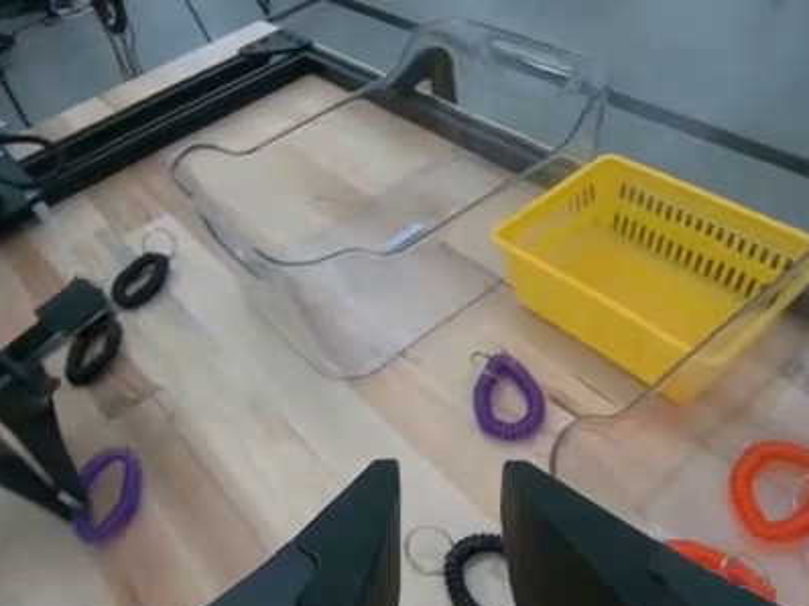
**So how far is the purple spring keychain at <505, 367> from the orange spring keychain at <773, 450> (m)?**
0.147 m

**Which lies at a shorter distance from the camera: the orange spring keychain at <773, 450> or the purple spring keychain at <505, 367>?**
The orange spring keychain

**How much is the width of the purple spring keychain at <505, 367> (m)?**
0.039 m

